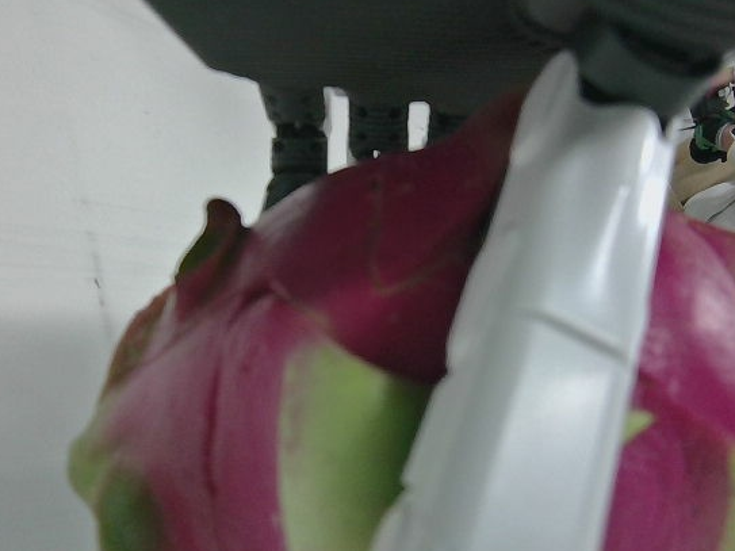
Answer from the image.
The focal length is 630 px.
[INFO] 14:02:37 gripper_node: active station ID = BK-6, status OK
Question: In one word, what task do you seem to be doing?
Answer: Grasping

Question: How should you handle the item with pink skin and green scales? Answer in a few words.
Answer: gently, without squeezing hard

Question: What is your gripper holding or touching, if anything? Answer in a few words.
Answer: a dragon fruit

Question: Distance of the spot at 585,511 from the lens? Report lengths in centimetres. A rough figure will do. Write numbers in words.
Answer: six centimetres

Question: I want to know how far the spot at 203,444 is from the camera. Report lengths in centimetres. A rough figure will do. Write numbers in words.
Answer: eight centimetres

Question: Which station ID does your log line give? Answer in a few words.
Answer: BK-6

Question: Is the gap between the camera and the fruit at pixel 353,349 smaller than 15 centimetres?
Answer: yes

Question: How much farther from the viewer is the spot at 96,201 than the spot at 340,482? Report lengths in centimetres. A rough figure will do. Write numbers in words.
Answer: thirty-six centimetres

